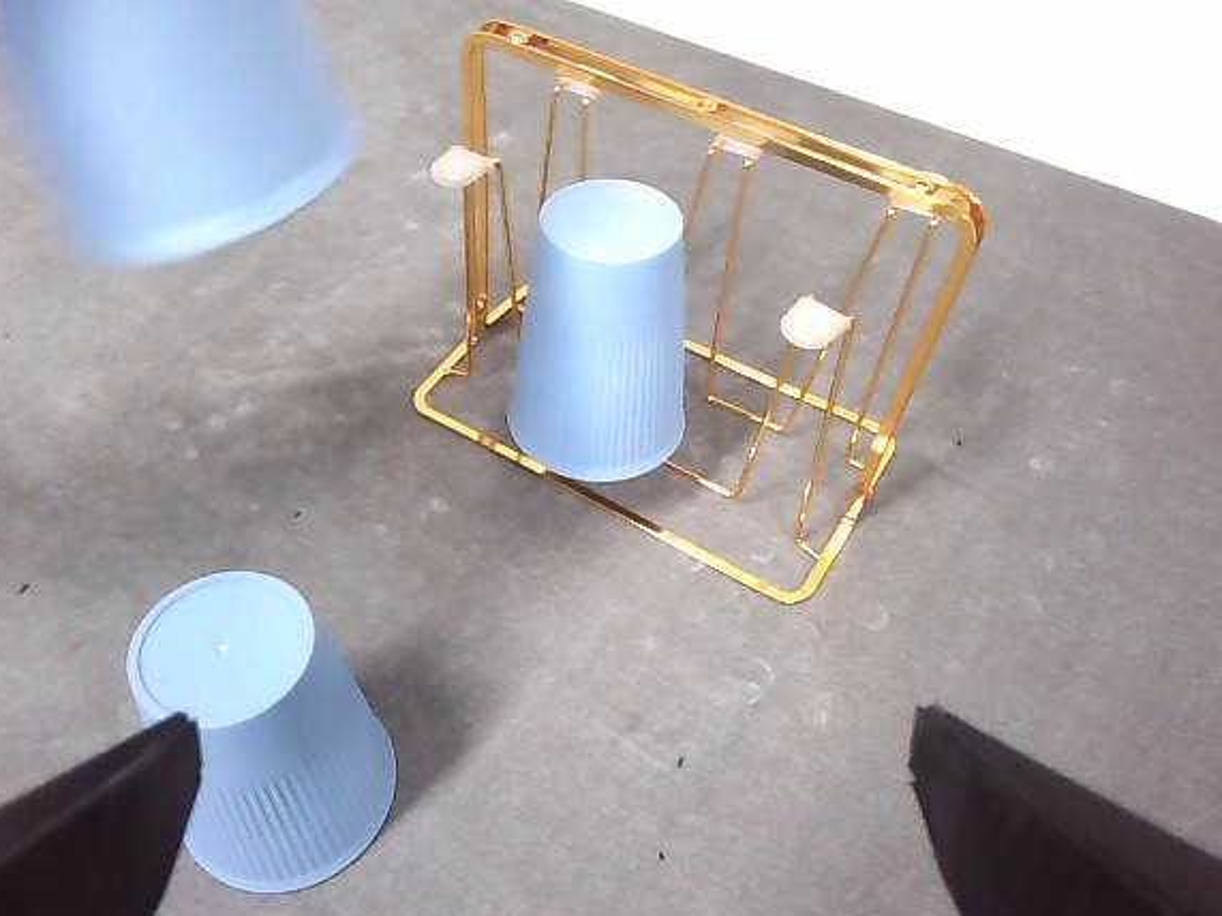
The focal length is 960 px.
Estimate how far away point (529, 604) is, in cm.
44.0
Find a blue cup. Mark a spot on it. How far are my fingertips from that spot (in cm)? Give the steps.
Where the fingertips would meet: at (561, 742), depth ≈ 12.3 cm
Blue cup: at (596, 407), depth ≈ 40.3 cm
Forward = object depth − fingertip depth = 40.3 − 12.3 = 28.0 cm
Right of the fingertips ≈ 1.7 cm
Down from the fingertips ≈ -7.3 cm
Distance = √(forward² + right² + down²) = √(28.0² + 1.7² + (-7.3)²) = 29.0 cm
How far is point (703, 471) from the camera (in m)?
0.491
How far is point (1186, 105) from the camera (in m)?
0.608
